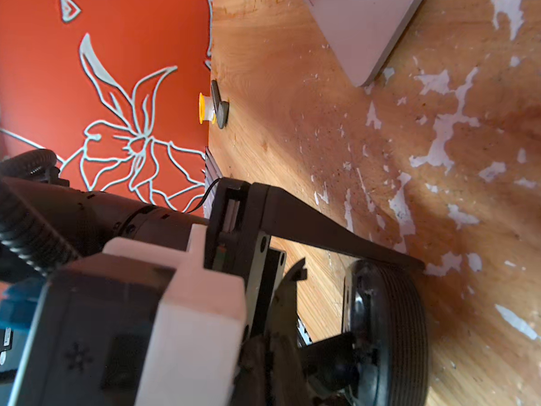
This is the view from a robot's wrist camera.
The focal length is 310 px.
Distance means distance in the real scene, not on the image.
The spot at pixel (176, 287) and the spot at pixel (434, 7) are 15.5 cm apart.
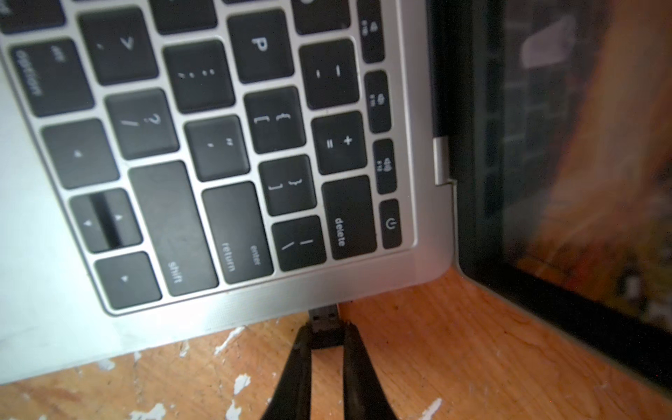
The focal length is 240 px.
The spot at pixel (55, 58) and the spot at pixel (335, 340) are 11.3 cm apart.
